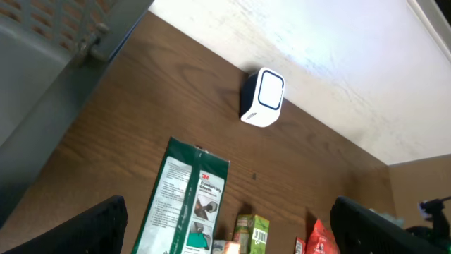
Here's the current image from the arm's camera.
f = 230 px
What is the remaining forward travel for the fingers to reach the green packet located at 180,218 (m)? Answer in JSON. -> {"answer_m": 0.210}
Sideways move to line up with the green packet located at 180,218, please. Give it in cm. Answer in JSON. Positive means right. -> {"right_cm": -7.9}
